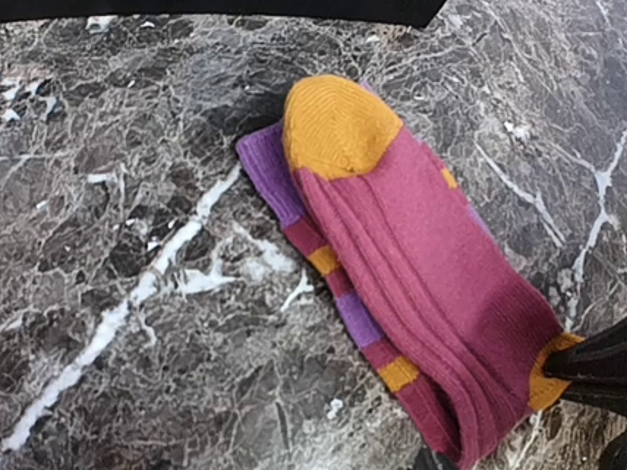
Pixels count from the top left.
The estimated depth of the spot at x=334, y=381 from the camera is 17.9 centimeters.
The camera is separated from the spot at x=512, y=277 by 20.8 centimeters.
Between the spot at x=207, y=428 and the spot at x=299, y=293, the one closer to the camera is the spot at x=207, y=428.
